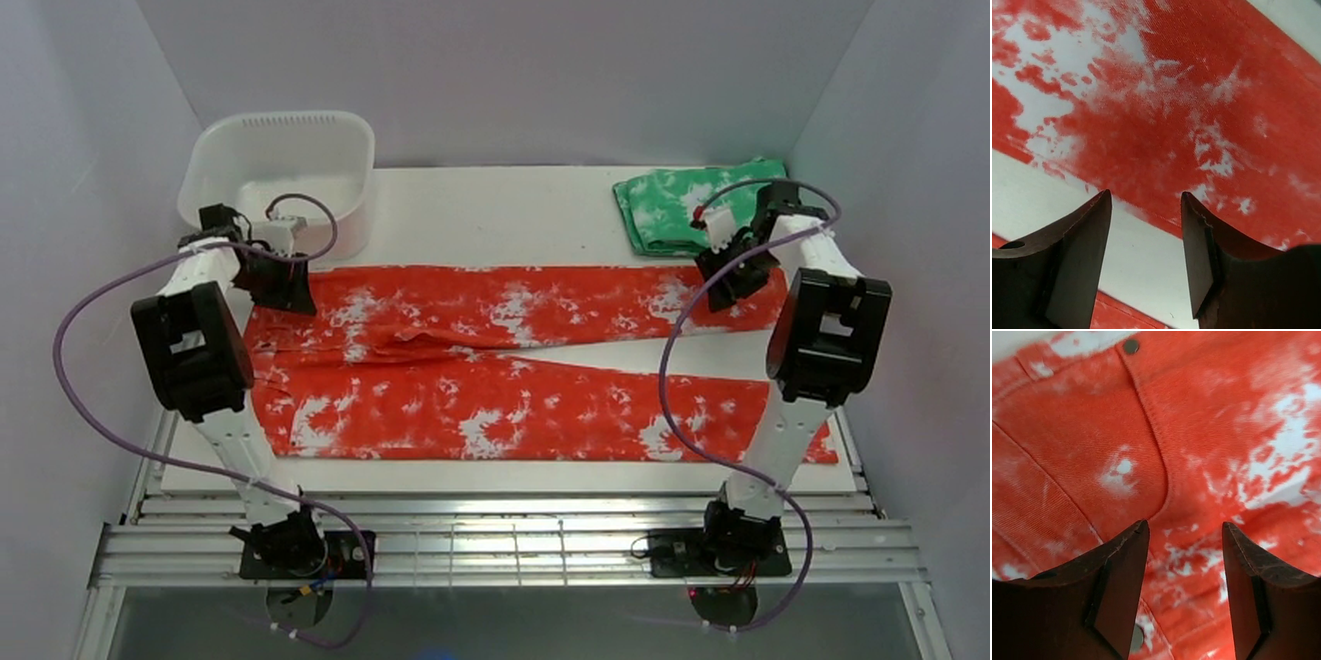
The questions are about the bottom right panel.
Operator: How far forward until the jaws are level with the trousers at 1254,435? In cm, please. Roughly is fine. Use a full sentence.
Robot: The gripper's remaining advance to be level with the trousers at 1254,435 is 5 cm.
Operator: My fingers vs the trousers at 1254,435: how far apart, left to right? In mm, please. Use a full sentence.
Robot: The left-right offset of the trousers at 1254,435 with respect to the end effector is 42 mm right.
